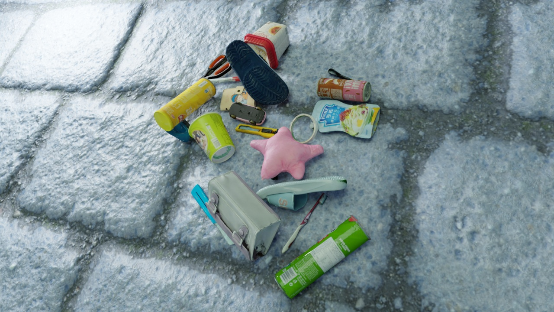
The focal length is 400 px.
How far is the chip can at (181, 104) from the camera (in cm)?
124.2
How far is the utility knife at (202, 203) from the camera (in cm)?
110.7
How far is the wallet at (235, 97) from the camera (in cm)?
126.7
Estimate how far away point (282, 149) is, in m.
1.03
